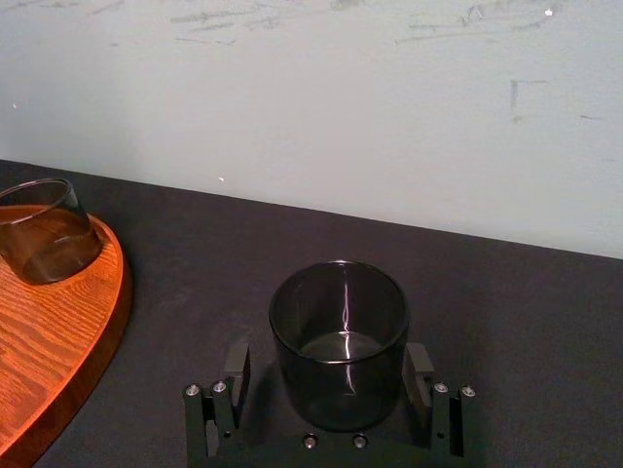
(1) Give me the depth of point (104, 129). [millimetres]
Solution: 431
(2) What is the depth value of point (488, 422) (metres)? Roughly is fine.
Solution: 0.19
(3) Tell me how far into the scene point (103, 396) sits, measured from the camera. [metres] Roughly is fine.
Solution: 0.22
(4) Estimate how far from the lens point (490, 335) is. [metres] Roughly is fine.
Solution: 0.24
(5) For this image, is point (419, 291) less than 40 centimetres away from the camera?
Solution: yes
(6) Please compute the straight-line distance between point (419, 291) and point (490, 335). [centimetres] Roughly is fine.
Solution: 6
